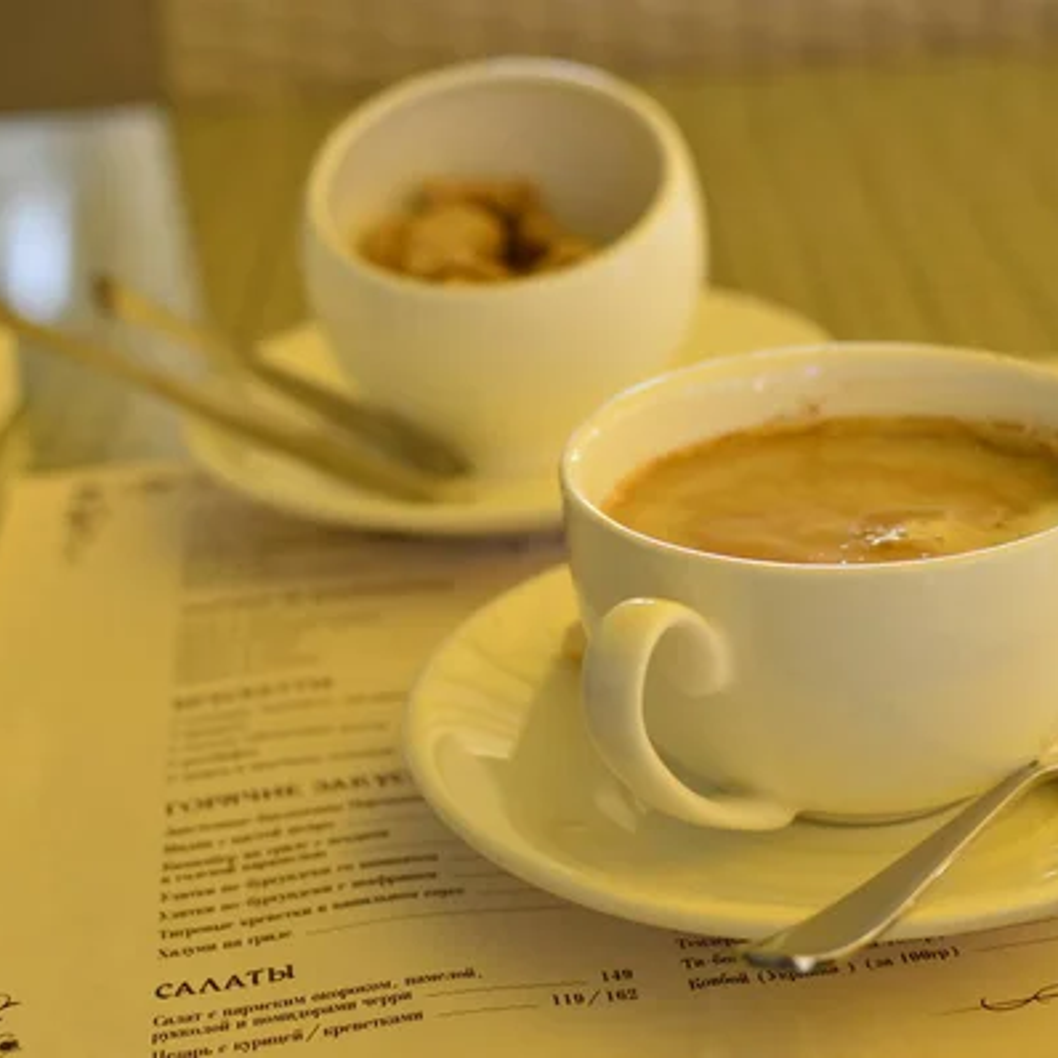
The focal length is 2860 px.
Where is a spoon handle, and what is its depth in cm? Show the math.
Location: (886, 889)
Edge pixels: (766, 968), (1051, 769)
Size in the image = sqrt((1051 - 766)^2 + (968 - 769)^2) = 348 px
Physical size ≈ 5.4 cm
Depth = focal length * physical size / size in the image = 2860 * 5.4 / 348 = 44.4 cm
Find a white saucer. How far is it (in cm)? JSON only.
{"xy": [780, 875], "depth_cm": 47.0}
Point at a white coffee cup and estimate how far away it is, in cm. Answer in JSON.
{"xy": [844, 636], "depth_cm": 45.7}
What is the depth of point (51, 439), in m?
0.707
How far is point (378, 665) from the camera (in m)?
0.573
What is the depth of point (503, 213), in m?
0.703
